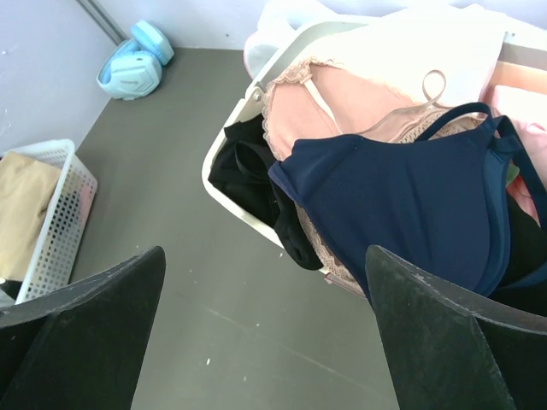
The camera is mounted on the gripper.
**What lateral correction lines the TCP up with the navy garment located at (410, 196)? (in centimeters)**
10.8 to the right

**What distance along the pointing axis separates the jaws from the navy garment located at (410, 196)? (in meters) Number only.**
0.088

